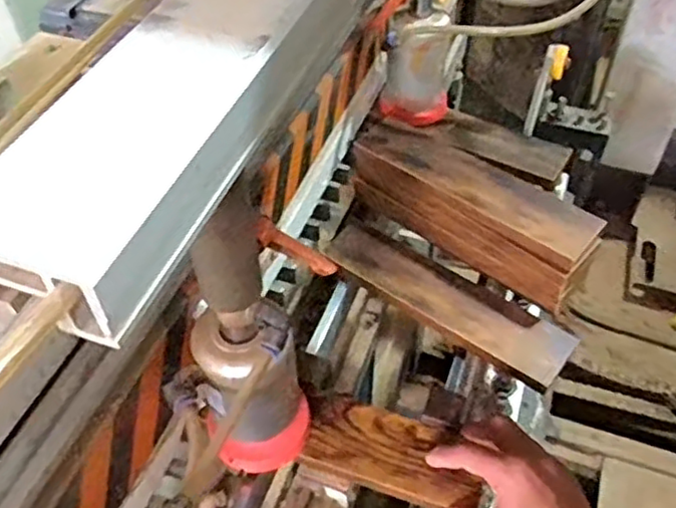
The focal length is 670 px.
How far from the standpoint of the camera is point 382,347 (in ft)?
4.039

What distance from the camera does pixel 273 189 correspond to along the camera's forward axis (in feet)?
1.946

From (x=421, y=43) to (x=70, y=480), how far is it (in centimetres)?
55.7

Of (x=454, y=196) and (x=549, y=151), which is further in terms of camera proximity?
(x=549, y=151)

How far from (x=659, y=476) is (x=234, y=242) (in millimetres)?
1185

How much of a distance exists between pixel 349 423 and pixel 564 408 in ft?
3.661

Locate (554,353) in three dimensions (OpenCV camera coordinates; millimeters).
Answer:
(189, 87, 589)

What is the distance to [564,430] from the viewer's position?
4.310 ft

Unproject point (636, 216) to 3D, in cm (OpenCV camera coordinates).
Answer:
(86.0, -10.8, 193.8)

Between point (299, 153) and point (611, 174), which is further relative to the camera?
point (611, 174)

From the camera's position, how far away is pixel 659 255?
1.937 metres

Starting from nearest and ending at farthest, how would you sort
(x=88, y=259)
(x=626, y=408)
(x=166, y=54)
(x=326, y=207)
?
1. (x=88, y=259)
2. (x=166, y=54)
3. (x=326, y=207)
4. (x=626, y=408)

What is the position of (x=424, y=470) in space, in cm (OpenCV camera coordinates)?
(6.7, 16.7, 52.1)

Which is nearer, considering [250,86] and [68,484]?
[250,86]

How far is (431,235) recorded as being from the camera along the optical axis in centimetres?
69.1

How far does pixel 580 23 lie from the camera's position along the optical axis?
1.626 m

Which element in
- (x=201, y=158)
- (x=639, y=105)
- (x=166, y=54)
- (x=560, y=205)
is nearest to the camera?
(x=201, y=158)

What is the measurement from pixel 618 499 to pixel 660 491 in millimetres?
76

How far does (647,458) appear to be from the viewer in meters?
1.280

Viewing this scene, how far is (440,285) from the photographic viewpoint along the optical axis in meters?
0.643

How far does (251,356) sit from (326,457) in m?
0.146

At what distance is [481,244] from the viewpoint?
64.5cm

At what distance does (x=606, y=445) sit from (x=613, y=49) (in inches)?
40.41
